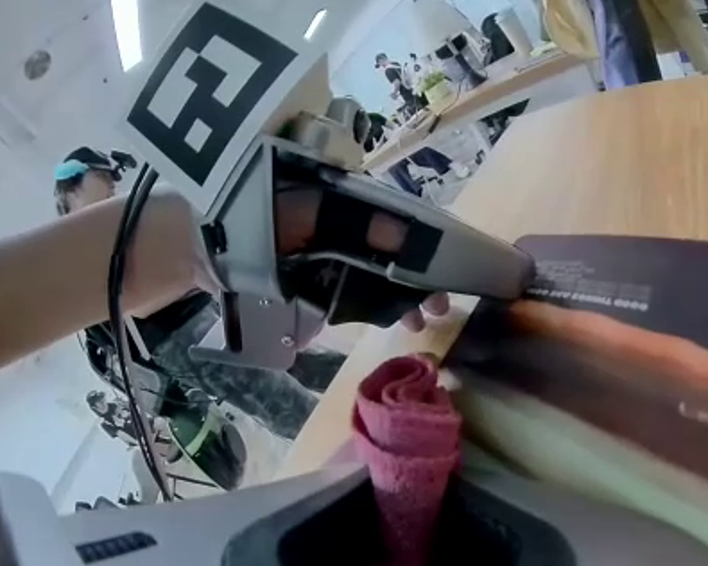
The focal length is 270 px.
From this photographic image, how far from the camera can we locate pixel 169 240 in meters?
0.122

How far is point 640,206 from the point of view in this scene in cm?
10.1

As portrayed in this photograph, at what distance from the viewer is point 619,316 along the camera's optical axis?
0.260 feet

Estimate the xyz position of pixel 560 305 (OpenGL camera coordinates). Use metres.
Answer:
(0.099, -0.008, -0.106)

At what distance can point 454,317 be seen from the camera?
0.157 m

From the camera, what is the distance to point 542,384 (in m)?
0.089

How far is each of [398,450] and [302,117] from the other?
0.118 metres

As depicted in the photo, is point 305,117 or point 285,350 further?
point 285,350

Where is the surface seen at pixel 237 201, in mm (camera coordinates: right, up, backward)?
(-38, 27, -87)

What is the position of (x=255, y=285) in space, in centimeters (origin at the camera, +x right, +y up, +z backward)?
(-3.6, 0.0, -10.0)

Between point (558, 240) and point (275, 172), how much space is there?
0.153 m

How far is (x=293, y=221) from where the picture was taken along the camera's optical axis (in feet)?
0.349

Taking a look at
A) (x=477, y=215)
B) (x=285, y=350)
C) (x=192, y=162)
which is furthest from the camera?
(x=477, y=215)

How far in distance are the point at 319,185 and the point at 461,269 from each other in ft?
0.223

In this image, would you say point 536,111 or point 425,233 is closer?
point 425,233

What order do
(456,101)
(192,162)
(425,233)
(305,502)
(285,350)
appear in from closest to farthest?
(305,502)
(192,162)
(425,233)
(285,350)
(456,101)

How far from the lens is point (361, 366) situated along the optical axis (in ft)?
0.645

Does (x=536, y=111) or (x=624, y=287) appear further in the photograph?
(x=536, y=111)

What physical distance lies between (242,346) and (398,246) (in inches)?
3.60

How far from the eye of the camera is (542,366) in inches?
3.69

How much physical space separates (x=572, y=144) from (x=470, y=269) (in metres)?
0.210

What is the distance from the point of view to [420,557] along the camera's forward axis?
0.063 metres

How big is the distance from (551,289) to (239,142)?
0.484 feet
